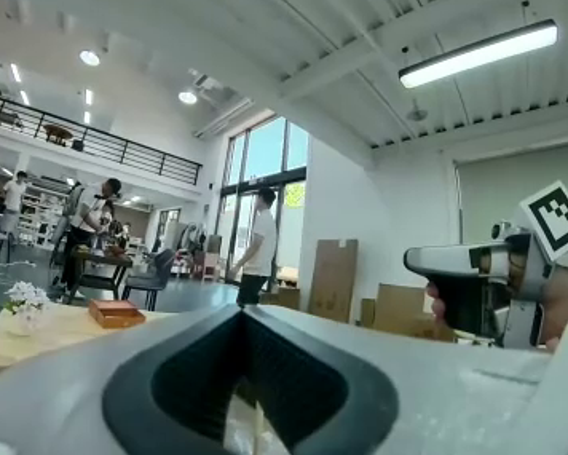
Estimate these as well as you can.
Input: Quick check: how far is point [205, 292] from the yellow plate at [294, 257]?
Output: I can't spot any yellow plate.
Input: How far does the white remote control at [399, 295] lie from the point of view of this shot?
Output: I can't find the white remote control in this picture.
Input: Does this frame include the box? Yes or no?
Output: yes
